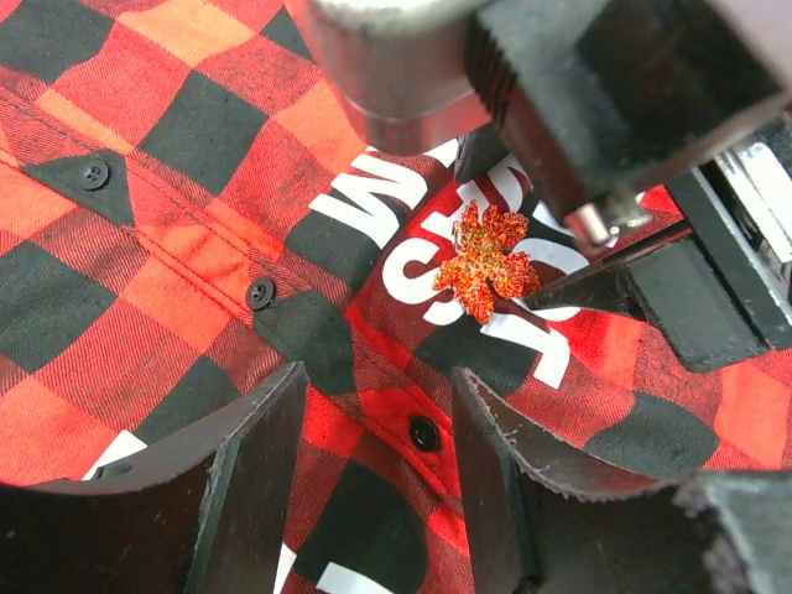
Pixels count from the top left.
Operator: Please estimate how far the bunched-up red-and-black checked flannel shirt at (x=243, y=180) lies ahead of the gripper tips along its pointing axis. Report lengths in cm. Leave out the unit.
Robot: 8.7
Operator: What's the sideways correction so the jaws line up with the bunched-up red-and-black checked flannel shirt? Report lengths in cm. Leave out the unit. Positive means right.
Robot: -5.7
